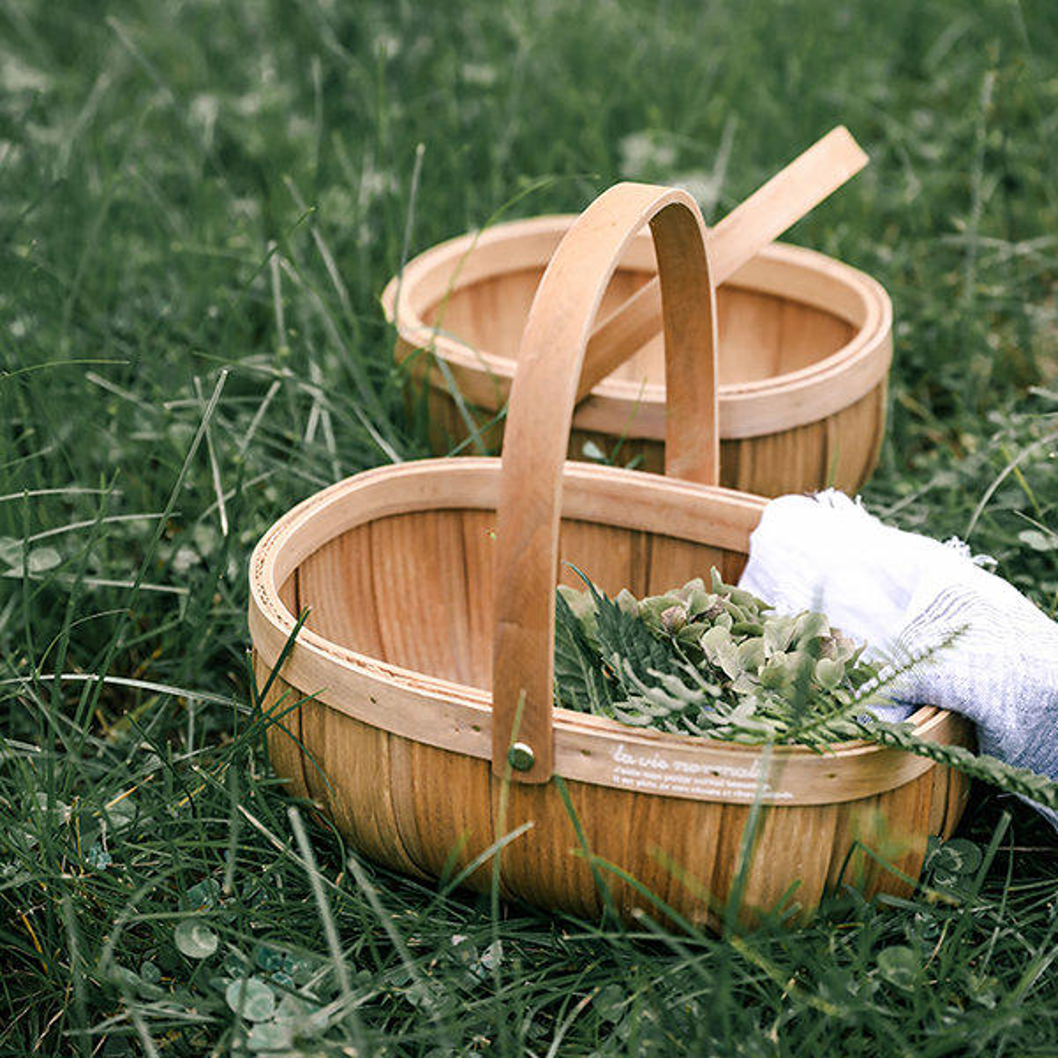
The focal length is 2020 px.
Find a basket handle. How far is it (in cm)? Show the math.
Position in the image: (551, 438)
Opposite edges: (492, 766), (662, 189)
Size in the image = √((662 − 492)² + (766 − 189)²) = 602 px
True size ≈ 21.6 cm
Depth = focal length × true size / size in the image = 2020 × 21.6 / 602 = 72.5 cm
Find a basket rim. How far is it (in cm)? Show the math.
Position in the image: (471, 706)
Opposite edges: (254, 552), (916, 774)
Size in the image = √((916 − 254)² + (774 − 552)²) = 698 px
True size ≈ 26.6 cm
Depth = focal length × true size / size in the image = 2020 × 26.6 / 698 = 77.0 cm
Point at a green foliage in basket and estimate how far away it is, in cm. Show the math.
Position in the image: (707, 665)
Opposite edges: (556, 640), (870, 690)
Size in the image = √((870 − 556)² + (690 − 640)²) = 318 px
True size ≈ 12.3 cm
Depth = focal length × true size / size in the image = 2020 × 12.3 / 318 = 78.1 cm
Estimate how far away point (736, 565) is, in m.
0.89
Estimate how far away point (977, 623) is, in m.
0.79
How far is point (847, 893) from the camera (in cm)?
77.0
